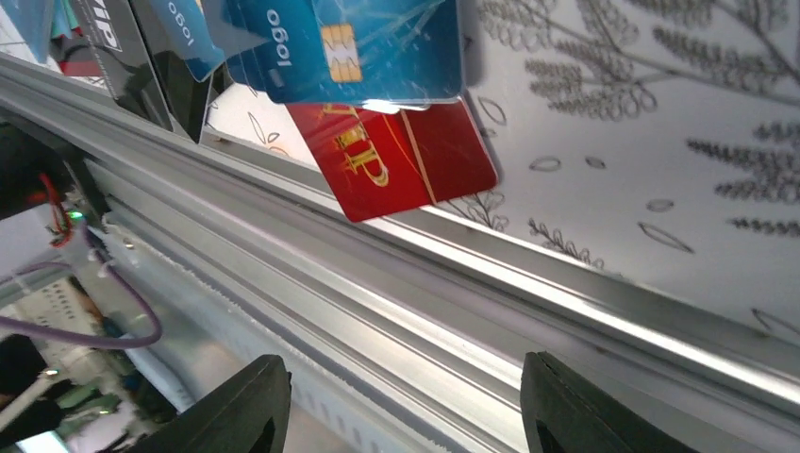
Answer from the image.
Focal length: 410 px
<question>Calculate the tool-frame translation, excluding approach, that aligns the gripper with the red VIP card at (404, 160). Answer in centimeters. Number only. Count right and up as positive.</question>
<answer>(-0.2, 4.5)</answer>
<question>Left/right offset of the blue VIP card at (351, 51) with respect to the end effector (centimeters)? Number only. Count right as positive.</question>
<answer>-1.3</answer>
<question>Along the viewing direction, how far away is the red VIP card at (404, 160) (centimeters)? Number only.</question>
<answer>9.5</answer>
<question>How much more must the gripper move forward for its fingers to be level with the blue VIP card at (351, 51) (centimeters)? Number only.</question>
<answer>1.8</answer>
